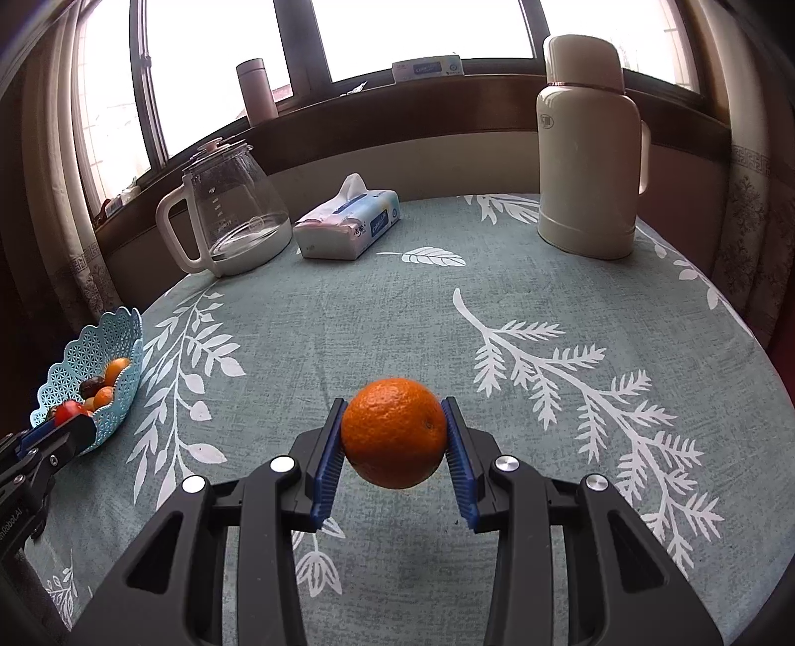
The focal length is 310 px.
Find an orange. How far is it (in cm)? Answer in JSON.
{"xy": [393, 434], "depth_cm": 9.0}
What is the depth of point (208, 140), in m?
0.605
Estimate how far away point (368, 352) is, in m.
0.226
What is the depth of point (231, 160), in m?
0.343
